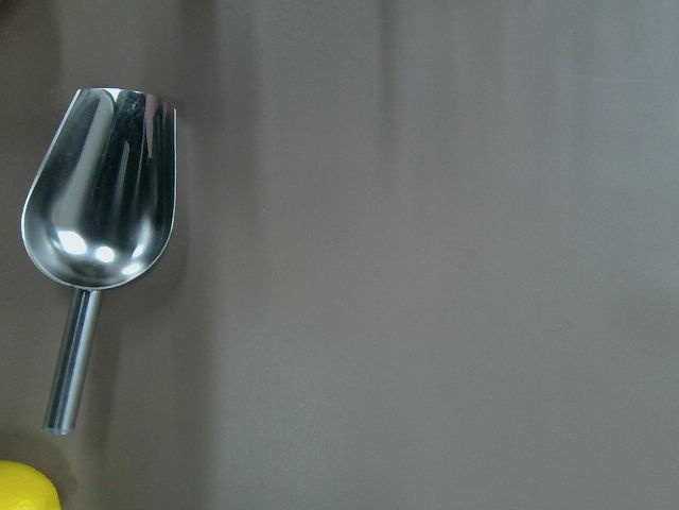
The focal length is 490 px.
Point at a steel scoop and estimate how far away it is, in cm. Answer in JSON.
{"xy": [101, 191], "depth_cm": 33.8}
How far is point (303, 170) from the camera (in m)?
0.375
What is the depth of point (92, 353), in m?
0.371
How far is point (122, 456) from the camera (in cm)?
37.5
